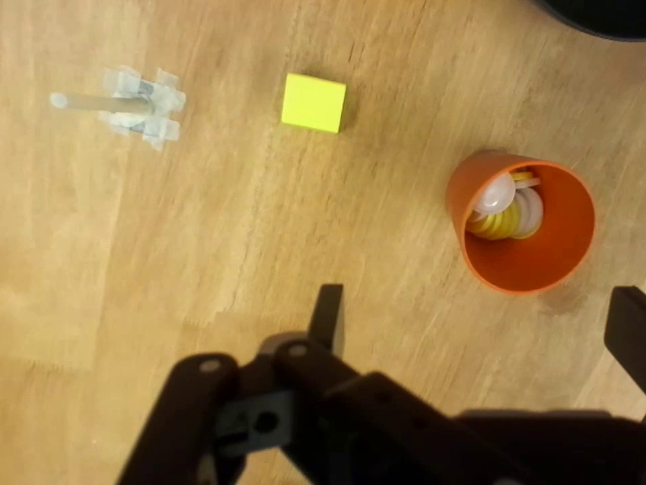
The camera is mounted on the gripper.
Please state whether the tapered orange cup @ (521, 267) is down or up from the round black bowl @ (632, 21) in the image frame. Down.
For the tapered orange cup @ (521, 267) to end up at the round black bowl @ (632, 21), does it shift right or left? Right.
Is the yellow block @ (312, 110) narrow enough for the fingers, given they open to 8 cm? Yes.
